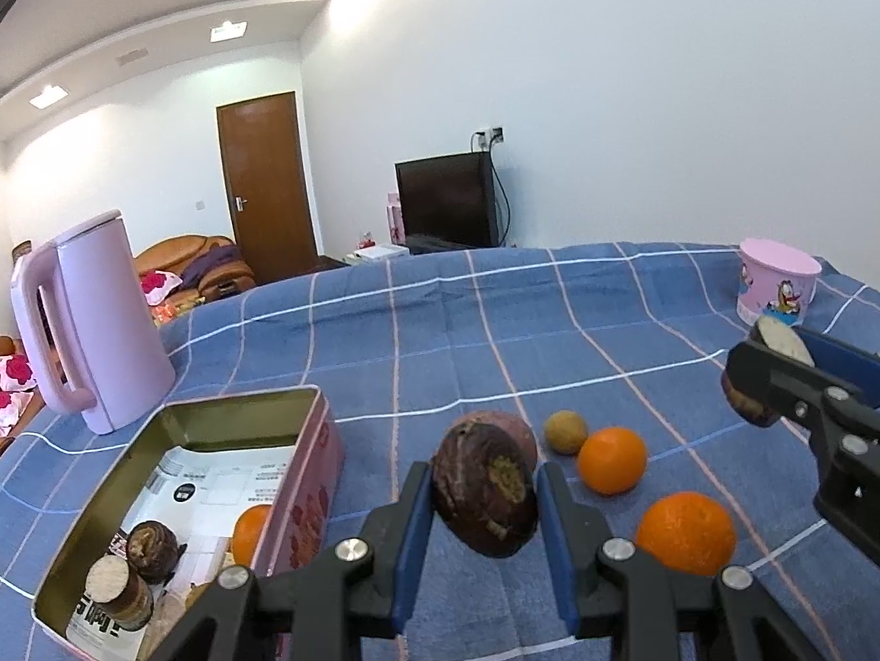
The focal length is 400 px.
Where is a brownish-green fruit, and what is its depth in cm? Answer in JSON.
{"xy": [567, 428], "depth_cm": 22.7}
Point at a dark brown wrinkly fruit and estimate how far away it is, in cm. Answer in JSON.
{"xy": [483, 493], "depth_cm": 10.5}
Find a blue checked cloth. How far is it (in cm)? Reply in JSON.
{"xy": [621, 334], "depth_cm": 36.6}
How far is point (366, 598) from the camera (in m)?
0.066
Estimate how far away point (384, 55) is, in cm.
187.5
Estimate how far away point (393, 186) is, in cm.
237.0
